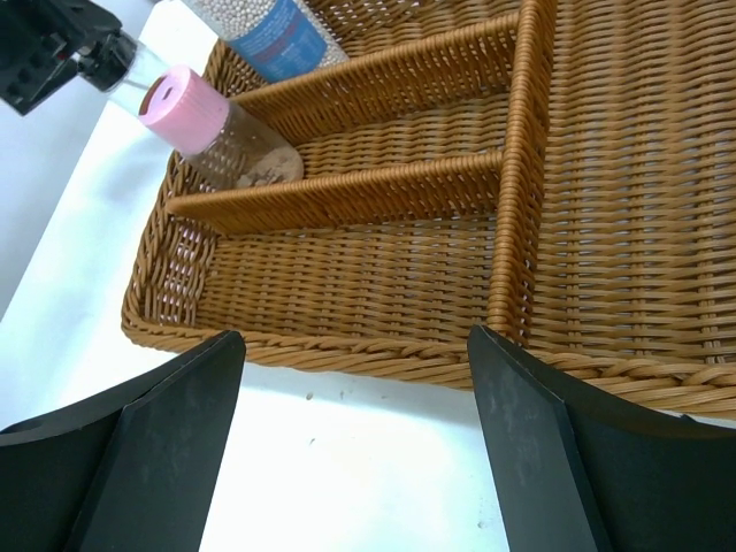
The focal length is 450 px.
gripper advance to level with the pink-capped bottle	18.2 cm
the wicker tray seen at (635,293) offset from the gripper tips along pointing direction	4.3 cm
